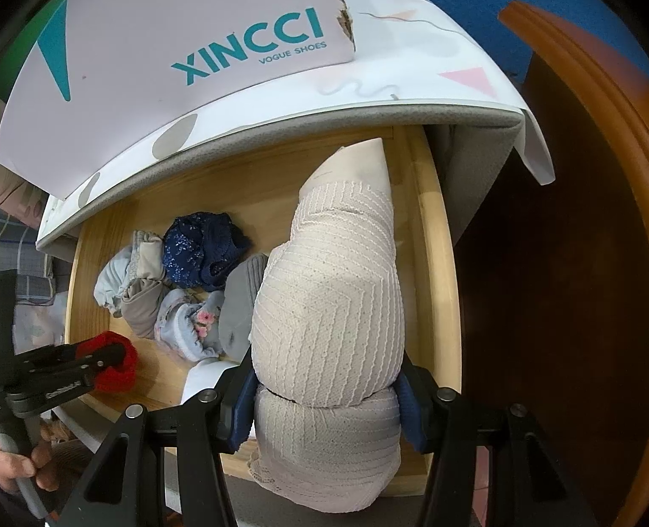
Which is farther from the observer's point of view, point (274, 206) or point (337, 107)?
point (274, 206)

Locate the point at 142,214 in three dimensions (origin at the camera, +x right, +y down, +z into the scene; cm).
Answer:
(-25.3, -7.2, 29.5)

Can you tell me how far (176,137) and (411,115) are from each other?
108 millimetres

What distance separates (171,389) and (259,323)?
220 millimetres

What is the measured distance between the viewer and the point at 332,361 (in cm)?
7.2

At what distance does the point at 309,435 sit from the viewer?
69mm

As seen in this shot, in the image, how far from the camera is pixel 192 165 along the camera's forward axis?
4.13 inches

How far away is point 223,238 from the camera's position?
212mm

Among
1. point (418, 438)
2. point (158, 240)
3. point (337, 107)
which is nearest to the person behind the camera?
point (418, 438)

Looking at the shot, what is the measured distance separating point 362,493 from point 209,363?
15.8cm

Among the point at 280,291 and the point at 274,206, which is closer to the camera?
the point at 280,291

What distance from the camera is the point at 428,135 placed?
0.15m

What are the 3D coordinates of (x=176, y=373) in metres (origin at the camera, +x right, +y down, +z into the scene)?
(-0.151, 0.110, 0.219)

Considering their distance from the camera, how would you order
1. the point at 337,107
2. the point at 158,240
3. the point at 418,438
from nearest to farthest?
the point at 418,438 < the point at 337,107 < the point at 158,240

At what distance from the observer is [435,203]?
5.21 inches

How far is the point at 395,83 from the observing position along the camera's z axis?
83 mm

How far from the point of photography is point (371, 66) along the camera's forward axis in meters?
0.09

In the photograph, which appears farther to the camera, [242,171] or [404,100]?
[242,171]

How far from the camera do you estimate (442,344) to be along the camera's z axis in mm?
112

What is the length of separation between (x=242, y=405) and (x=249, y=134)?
10.0 cm

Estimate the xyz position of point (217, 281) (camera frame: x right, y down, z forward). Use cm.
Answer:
(-8.9, 1.4, 20.4)

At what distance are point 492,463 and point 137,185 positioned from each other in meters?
0.20
